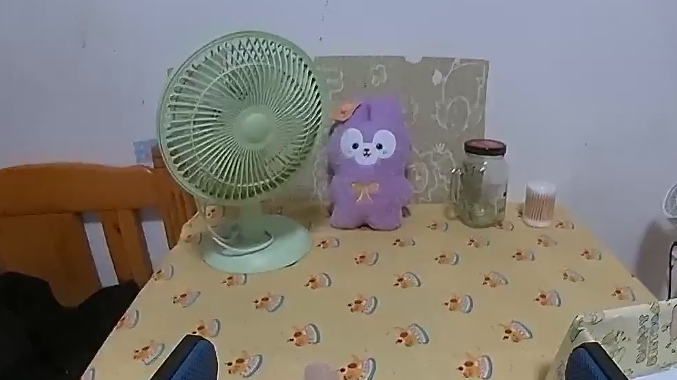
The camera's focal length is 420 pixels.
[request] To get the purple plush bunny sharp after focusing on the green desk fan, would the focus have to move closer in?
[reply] no
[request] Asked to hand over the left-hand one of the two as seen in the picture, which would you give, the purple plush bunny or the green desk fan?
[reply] the green desk fan
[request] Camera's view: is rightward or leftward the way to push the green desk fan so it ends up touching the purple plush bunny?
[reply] rightward
